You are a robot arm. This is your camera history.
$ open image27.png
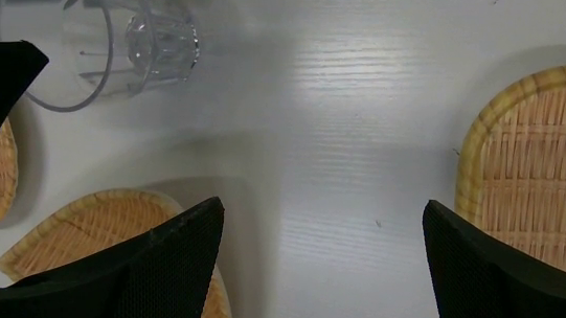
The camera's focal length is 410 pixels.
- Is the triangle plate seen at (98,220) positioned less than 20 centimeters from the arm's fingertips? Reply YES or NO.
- NO
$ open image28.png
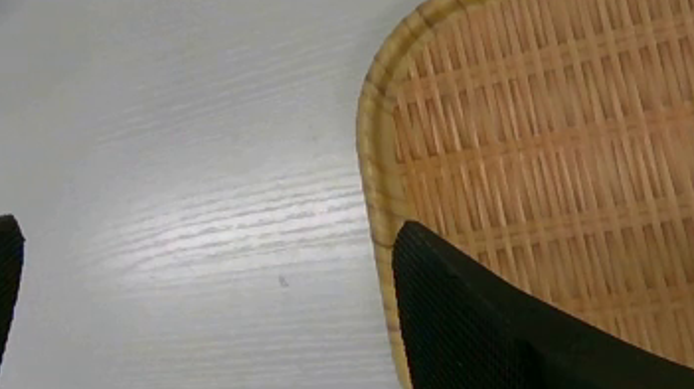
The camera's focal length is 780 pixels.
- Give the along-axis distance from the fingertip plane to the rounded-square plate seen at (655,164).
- 9.3 centimeters
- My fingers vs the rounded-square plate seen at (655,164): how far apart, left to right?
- Right 15.8 centimeters
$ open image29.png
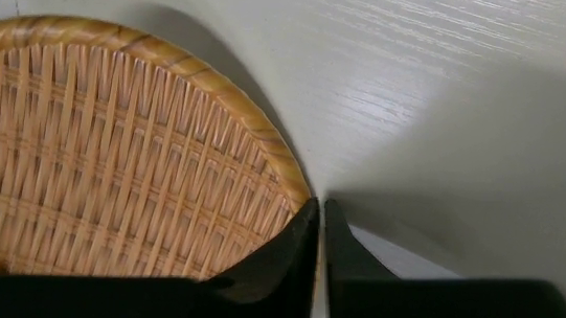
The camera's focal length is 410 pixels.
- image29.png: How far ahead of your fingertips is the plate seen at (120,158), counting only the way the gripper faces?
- 2.1 centimeters
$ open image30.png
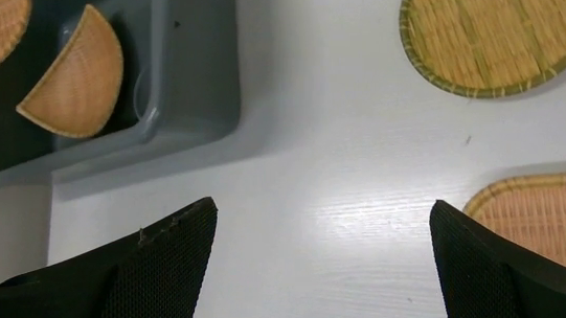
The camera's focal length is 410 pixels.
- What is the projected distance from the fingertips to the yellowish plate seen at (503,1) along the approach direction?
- 26.4 centimeters
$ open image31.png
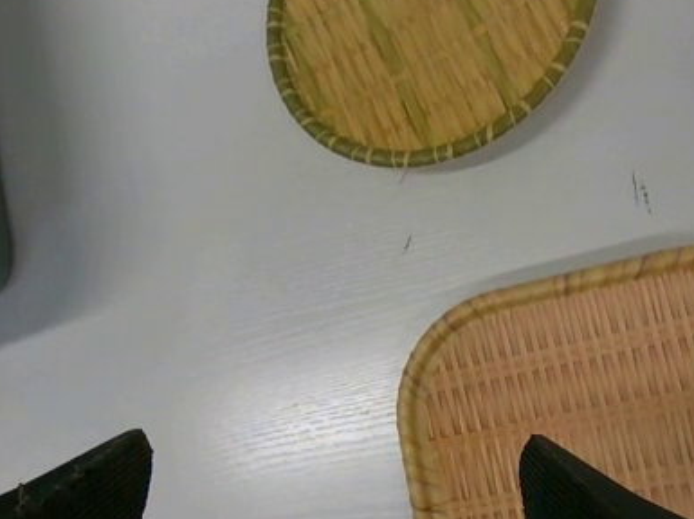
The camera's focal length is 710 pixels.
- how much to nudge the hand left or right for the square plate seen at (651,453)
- Right 13.7 centimeters
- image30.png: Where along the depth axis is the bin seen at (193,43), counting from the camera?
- 45.2 centimeters
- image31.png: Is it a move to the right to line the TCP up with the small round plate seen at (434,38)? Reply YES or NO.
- YES
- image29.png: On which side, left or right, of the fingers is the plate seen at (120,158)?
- Left
